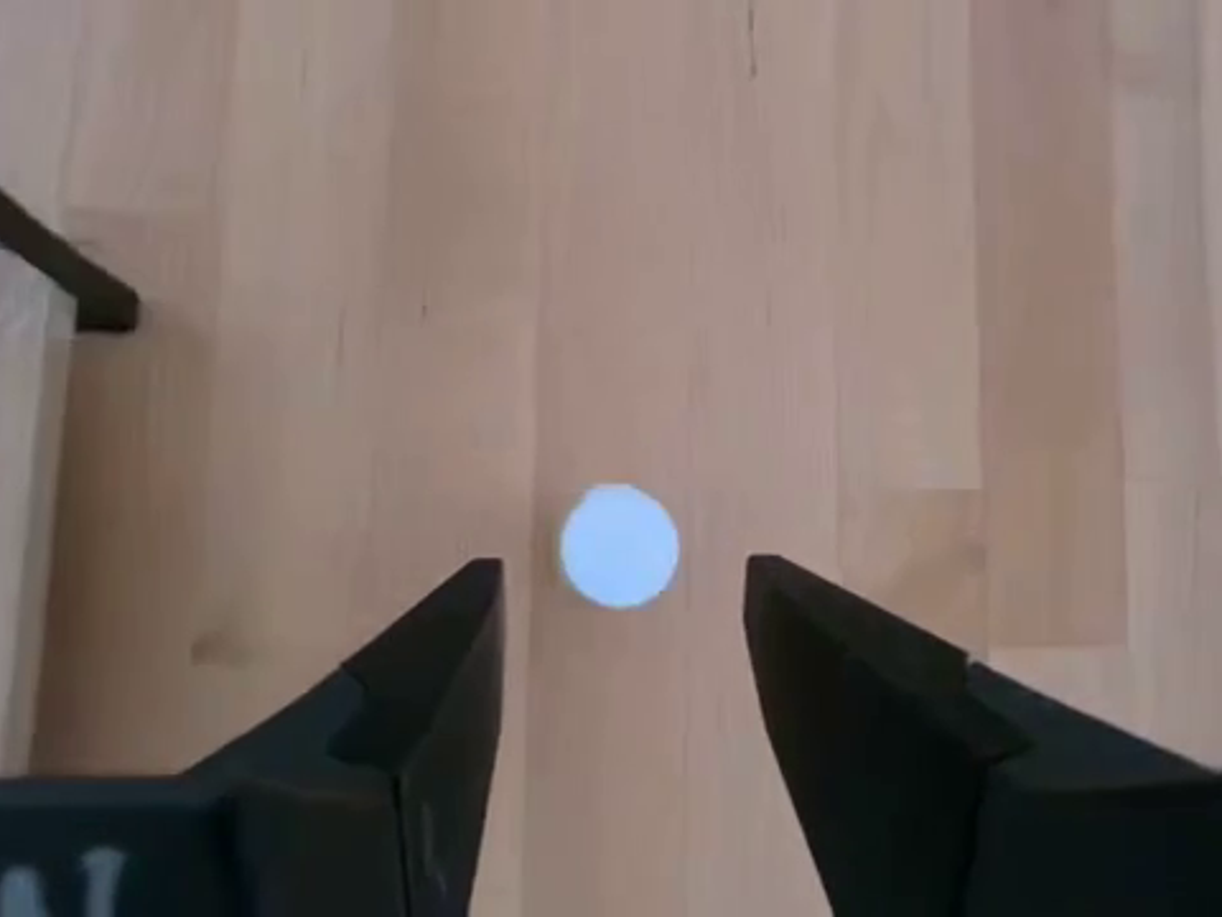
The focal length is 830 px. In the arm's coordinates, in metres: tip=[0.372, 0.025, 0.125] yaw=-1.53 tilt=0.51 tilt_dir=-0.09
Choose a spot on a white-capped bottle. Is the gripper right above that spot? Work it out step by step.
White-capped bottle: at (622, 551)
Going straight down, the gripper lands at: (574, 586)
Error right in the image ≈ 0.010 m
Error up in the image ≈ 0.008 m
Image right, in the arm's axes = (cos(yaw), sin(yaw)) = (cos(-1.53), sin(-1.53)) = (0.041, -0.999)
Image up, in the arm's axes = (-sin(yaw), cos(yaw)) = (0.999, 0.041)
Move = error right × image right + error up × image up = 0.010 × (0.041, -0.999) + 0.008 × (0.999, 0.041) = (0.008, -0.010) m
New position = tip + move = (0.372, 0.025) + (0.008, -0.010) = (0.380, 0.015) m
Distance to move = √(0.008² + (-0.010)²) = 0.013 m
Lined up (within 0.02 m)? 0.013 < 0.02, so yes
